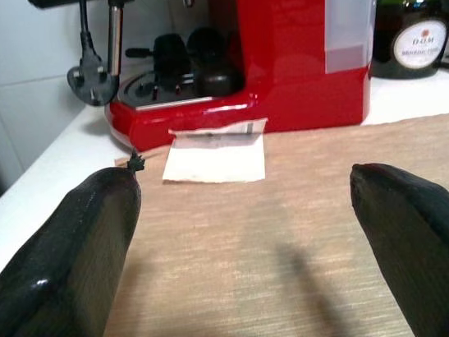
How wide does the hand have to open to take the small paper packet seen at (216,161) (centimeters)? Format: JSON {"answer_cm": 7.9}
What is the true 3D distance from the small paper packet seen at (216,161) to the red coffee machine seen at (281,33) (centimeters)? Format: JSON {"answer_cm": 11.7}
